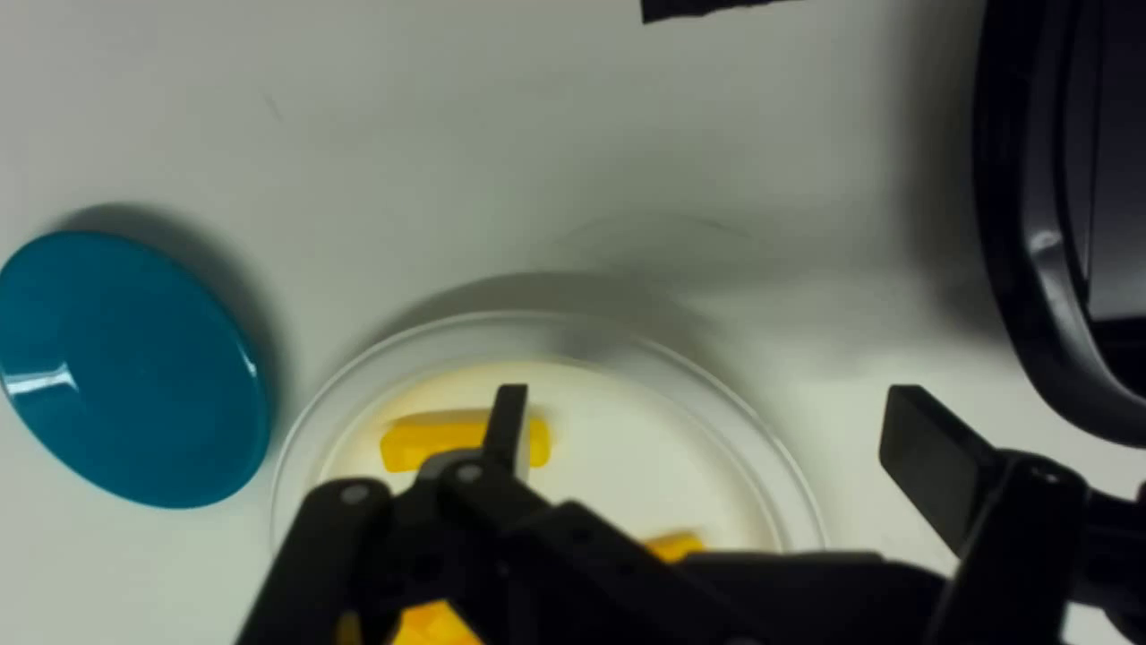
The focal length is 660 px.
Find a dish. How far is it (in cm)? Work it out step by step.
Location: (134, 366)
Endpoints: (14, 255), (244, 485)
Size in pixels = sqrt((244 - 14)^2 + (485 - 255)^2) = 325 px
Physical size ≈ 9.8 cm
Distance = focal length * physical size / size in pixels = 660 * 9.8 / 325 = 19.9 cm
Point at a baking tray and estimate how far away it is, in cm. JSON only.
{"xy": [1021, 206], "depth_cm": 13.6}
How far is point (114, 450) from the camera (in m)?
0.227
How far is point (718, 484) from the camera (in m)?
0.202
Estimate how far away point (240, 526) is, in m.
0.236
